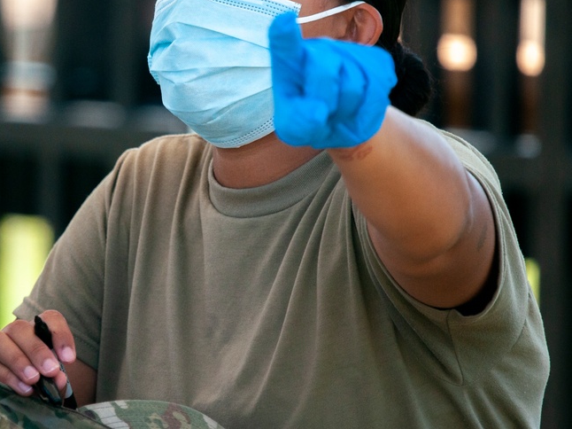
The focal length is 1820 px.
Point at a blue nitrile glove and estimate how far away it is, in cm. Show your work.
Pixel: (327, 87)
Edge pixels: (268, 39), (380, 126)
Size in the image = sqrt((380 - 268)^2 + (126 - 39)^2) = 142 px
True size: about 9.0 cm
Distance from the camera = focal length * true size / size in the image = 1820 * 9.0 / 142 = 115.4 cm
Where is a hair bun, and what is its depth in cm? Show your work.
Pixel: (410, 81)
Edge pixels: (401, 42), (414, 115)
Size in the image = sqrt((414 - 401)^2 + (115 - 42)^2) = 74 px
True size: about 6.6 cm
Distance from the camera = focal length * true size / size in the image = 1820 * 6.6 / 74 = 162.3 cm
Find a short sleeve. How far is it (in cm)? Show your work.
Pixel: (450, 323)
Edge pixels: (457, 377), (475, 150)
Size in the image = sqrt((475 - 457)^2 + (377 - 150)^2) = 228 px
True size: about 17.4 cm
Distance from the camera = focal length * true size / size in the image = 1820 * 17.4 / 228 = 138.9 cm
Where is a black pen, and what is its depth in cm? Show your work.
Pixel: (49, 382)
Edge pixels: (36, 315), (61, 405)
Size in the image = sqrt((61 - 36)^2 + (405 - 315)^2) = 93 px
True size: about 7.4 cm
Distance from the camera = focal length * true size / size in the image = 1820 * 7.4 / 93 = 144.8 cm
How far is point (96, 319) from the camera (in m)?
1.688
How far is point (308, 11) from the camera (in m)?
1.540
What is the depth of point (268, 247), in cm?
154.6
